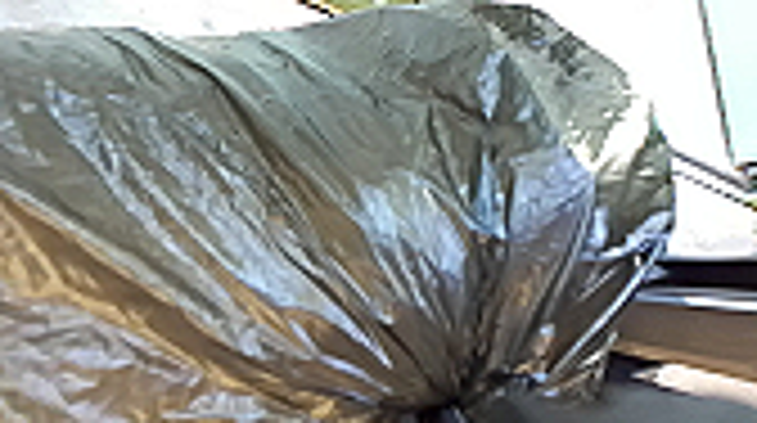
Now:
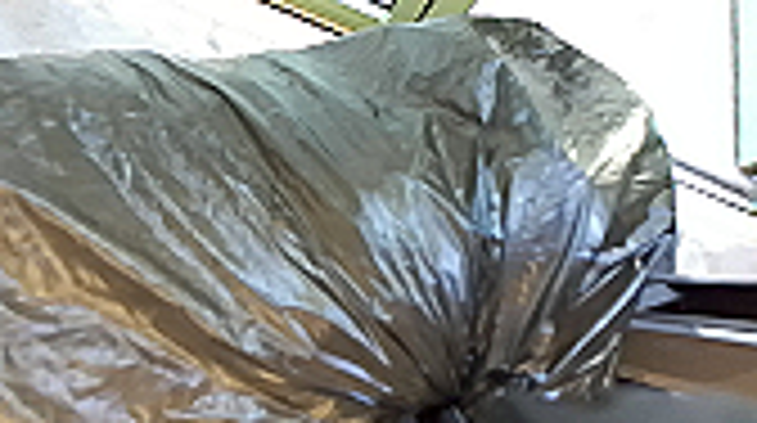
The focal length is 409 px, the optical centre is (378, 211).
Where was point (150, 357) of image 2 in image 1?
[146, 357]
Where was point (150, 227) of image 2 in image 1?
[142, 222]
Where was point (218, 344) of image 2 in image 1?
[215, 344]
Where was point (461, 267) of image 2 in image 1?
[465, 268]
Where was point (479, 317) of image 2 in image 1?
[481, 318]
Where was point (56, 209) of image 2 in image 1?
[42, 204]
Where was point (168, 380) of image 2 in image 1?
[165, 380]
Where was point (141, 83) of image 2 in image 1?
[123, 61]
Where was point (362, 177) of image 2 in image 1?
[363, 172]
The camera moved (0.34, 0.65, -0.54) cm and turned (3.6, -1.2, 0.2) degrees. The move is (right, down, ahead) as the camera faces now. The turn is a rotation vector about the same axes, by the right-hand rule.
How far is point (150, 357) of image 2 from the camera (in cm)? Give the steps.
Match in image 1: (146, 357)
Lens distortion: small
With the camera's turn undone = (146, 357) rotated by (-3.6, 1.2, -0.2) degrees = (152, 386)
Disparity in y = 386 - 357 = 29 px
Pixels from centre = 386 - 211 = 175 px
Depth = (focal length × move down - pixels from centre × move ahead) / disparity = (409 × 0.65 - 175 × (-0.54)) / 29 = (265.85 - (-94.5)) / 29 = 360.35 / 29 = 12.4 cm
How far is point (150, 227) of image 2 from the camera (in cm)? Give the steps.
Match in image 1: (142, 222)
Lens distortion: small
With the camera's turn undone = (142, 222) rotated by (-3.6, 1.2, -0.2) degrees = (153, 248)
Disparity in y = 248 - 227 = 21 px
Pixels from centre = 248 - 211 = 37 px
Depth = (focal length × move down - pixels from centre × move ahead) / disparity = (409 × 0.65 - 37 × (-0.54)) / 21 = (265.85 - (-19.98)) / 21 = 285.83 / 21 = 13.6 cm
